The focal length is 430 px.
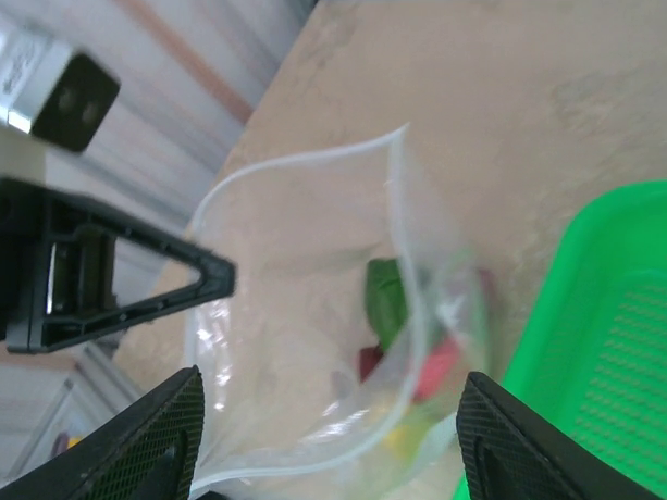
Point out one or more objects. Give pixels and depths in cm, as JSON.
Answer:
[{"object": "bag", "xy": [308, 316], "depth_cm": 51.8}]

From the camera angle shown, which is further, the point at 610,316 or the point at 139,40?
the point at 139,40

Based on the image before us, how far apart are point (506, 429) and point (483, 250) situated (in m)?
0.400

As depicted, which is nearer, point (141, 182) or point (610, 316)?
point (610, 316)

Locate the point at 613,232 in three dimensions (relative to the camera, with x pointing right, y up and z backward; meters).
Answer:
(0.214, 0.014, -0.328)

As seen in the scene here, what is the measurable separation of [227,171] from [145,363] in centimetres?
32.3

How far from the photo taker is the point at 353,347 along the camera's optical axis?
0.478m

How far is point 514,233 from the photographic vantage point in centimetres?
44.3

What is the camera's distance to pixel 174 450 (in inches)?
3.29

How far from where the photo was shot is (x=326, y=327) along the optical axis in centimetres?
50.4

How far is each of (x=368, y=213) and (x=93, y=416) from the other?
1.673ft

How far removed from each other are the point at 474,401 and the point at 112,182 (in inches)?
27.20

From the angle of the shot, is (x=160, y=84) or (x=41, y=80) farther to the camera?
(x=160, y=84)

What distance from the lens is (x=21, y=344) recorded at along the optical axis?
16.3 cm

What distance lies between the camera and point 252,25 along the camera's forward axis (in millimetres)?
747

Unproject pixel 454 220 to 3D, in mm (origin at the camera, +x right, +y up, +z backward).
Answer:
(135, 33, -479)

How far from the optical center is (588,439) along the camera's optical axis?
34.8cm

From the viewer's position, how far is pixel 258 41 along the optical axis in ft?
2.518
